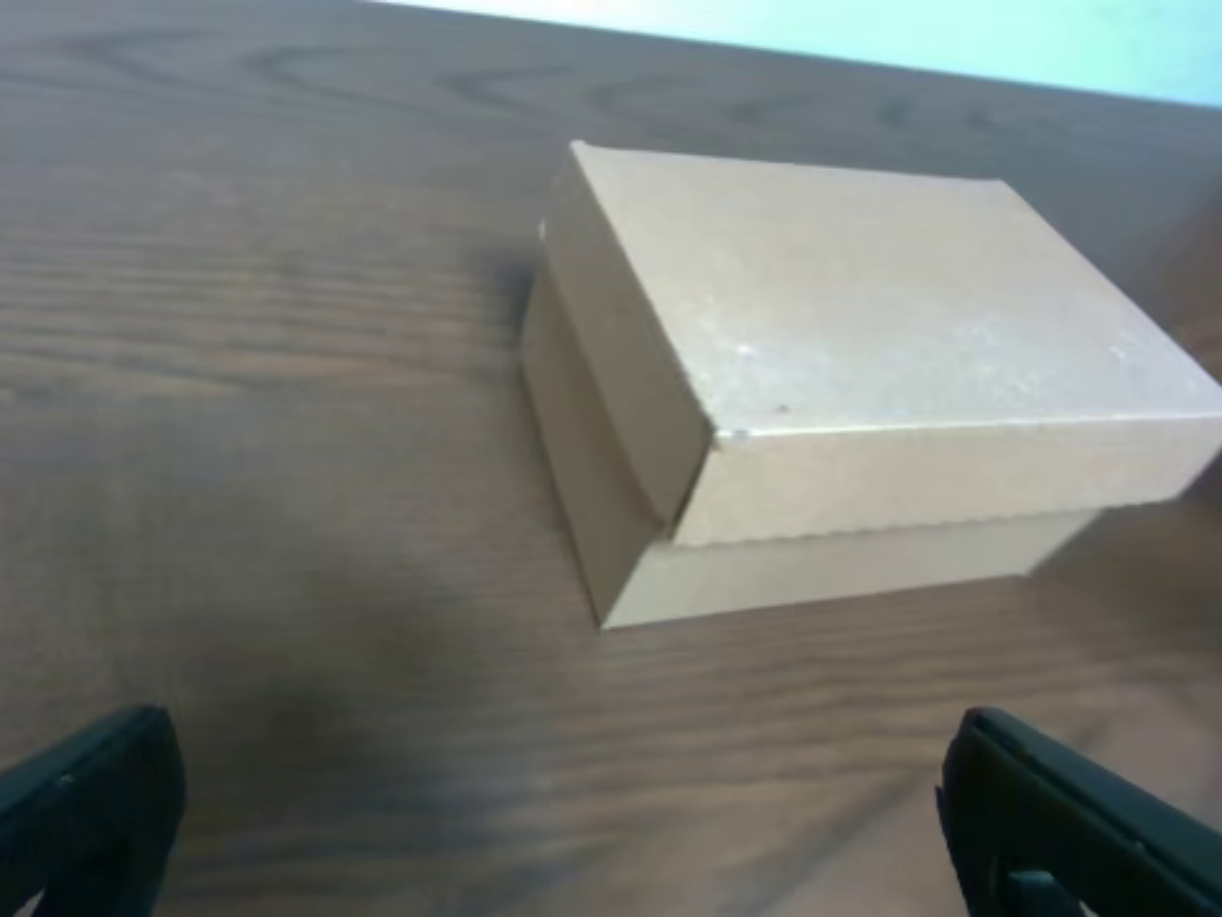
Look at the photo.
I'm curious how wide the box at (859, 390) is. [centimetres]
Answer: 15.6
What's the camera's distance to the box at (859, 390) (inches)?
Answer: 8.7
